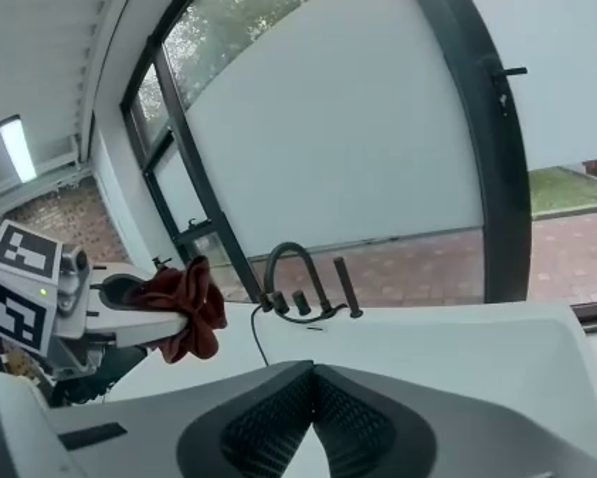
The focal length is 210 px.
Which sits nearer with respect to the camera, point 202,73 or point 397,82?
point 397,82

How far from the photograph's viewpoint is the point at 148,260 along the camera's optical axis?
197.4 centimetres

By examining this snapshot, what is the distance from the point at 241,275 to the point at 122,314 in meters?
1.500

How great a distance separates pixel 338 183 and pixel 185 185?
1368 mm

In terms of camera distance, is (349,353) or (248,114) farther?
(248,114)

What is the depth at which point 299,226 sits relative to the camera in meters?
1.217

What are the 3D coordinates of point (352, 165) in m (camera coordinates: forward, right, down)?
(0.921, 0.237, -0.334)

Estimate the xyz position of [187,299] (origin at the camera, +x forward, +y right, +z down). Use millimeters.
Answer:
(204, -115, 61)

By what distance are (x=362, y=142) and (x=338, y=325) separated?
0.740m

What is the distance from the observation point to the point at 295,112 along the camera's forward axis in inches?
37.91

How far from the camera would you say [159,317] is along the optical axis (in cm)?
18.9

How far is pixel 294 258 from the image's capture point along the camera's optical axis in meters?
1.750

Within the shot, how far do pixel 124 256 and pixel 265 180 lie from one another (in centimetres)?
259.7

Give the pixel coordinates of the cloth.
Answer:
[187, 307]

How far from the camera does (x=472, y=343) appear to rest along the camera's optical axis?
391mm

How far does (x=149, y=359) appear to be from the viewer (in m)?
0.809

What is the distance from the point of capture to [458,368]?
1.378ft

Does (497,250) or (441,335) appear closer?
(441,335)
